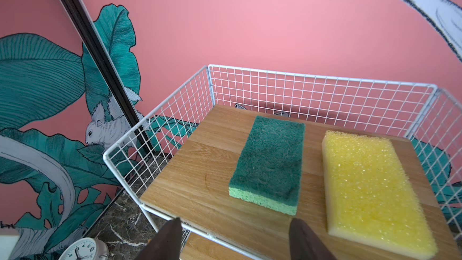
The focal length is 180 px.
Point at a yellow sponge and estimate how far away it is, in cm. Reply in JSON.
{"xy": [367, 193], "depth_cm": 16.3}
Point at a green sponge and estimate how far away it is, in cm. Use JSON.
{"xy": [270, 162], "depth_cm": 19.8}
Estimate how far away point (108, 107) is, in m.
0.665
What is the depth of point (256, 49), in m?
0.454
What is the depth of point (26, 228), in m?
0.489
